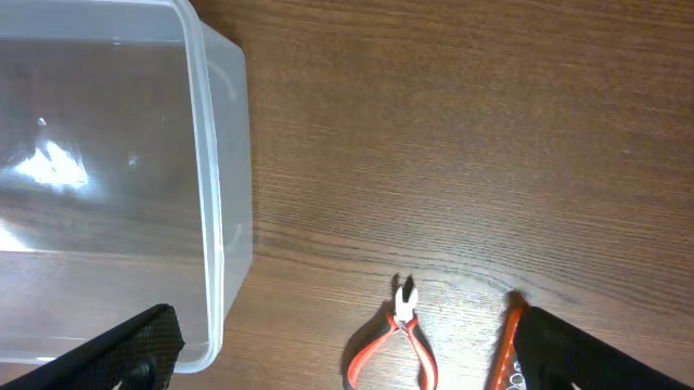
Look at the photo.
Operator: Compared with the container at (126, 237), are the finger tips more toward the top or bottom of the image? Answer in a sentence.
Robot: The finger tips are closer to the bottom edge than the container at (126, 237).
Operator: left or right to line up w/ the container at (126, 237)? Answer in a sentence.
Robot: With the gripper as reference, the container at (126, 237) sits to the left.
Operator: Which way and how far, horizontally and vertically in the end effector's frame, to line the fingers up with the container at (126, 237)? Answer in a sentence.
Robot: To center the container at (126, 237) on the tool axis, the gripper moves 17.2 cm left and 7.4 cm down.
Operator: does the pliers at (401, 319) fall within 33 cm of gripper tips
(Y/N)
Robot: Y
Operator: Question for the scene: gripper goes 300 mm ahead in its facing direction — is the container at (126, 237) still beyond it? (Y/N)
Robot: N
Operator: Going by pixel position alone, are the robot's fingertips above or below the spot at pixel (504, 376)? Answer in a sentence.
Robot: The robot's fingertips appear above the spot at pixel (504, 376) in the shot.
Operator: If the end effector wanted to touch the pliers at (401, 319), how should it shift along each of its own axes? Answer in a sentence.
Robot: The fingertips will meet the pliers at (401, 319) after a gripper-frame move of 4.4 cm right, 13.2 cm down and 13.7 cm forward.
